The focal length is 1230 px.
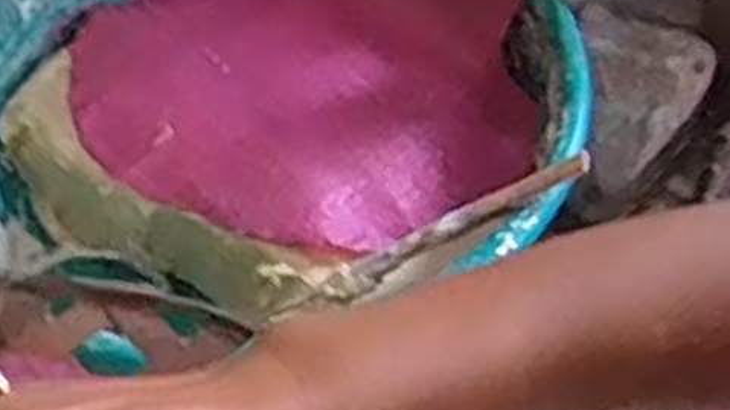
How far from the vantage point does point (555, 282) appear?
0.423 metres

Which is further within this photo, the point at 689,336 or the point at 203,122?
the point at 203,122

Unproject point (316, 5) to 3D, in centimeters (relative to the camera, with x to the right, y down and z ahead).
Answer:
(-3.6, -14.7, 91.0)

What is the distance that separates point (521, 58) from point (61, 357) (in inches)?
15.94

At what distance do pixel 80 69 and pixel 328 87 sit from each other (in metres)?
0.179

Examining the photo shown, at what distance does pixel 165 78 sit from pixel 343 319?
1.590 ft

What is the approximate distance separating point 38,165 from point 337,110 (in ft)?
0.695

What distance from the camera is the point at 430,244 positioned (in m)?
0.734

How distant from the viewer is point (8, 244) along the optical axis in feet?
2.865

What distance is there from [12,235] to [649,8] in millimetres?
567

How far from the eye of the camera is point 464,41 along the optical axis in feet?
2.838

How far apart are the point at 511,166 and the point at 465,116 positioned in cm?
5.1

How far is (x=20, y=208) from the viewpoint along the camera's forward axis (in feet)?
3.014

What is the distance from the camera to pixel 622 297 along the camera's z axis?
1.364 ft

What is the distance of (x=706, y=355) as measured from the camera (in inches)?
16.62

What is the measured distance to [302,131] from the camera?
83.8 cm

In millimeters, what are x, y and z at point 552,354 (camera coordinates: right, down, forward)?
(63, 50, 408)

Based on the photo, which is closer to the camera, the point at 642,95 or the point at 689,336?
the point at 689,336

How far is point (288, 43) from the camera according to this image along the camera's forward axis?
0.888m

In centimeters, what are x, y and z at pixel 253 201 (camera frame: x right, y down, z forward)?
(-7.1, -0.2, 80.4)

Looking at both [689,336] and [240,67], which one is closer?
[689,336]
